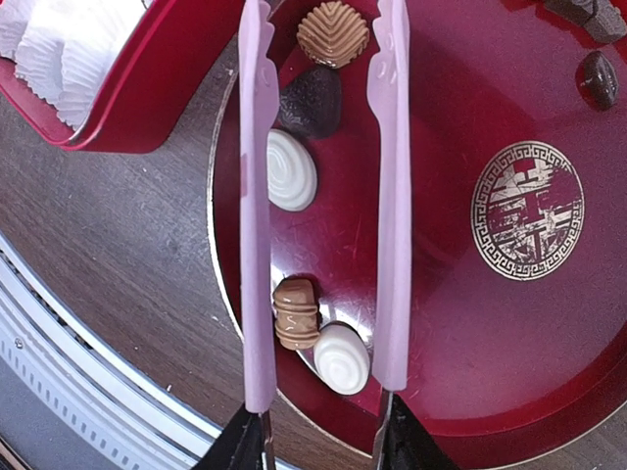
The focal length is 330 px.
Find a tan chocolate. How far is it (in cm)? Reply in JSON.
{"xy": [295, 298], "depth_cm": 14.7}
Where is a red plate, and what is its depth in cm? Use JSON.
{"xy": [519, 357], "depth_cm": 15.7}
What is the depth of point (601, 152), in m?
0.132
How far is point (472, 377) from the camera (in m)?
0.161
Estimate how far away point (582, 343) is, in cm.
15.2
